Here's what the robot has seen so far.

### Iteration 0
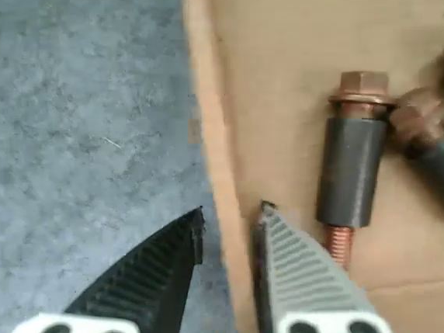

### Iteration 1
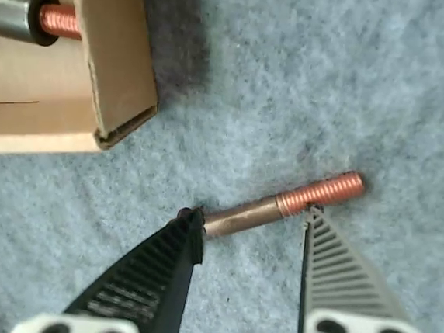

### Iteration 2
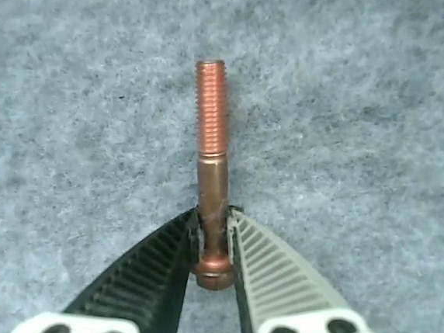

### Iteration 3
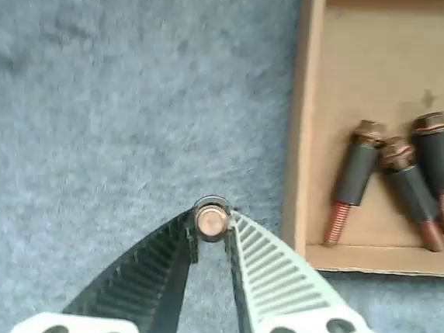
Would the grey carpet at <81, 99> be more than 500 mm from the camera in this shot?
no
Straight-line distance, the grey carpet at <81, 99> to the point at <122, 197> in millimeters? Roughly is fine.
64 mm
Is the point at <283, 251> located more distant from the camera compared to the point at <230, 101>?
no
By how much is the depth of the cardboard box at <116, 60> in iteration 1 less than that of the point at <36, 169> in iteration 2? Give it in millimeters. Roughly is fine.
29 mm
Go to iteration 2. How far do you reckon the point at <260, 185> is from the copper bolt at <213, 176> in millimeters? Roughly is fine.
21 mm
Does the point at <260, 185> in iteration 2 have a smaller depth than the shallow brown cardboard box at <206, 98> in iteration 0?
no
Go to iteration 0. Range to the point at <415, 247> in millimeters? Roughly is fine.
128 mm
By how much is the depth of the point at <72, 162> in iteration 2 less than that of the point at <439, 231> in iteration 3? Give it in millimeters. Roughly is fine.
84 mm
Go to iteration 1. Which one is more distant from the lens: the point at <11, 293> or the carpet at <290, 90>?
the point at <11, 293>
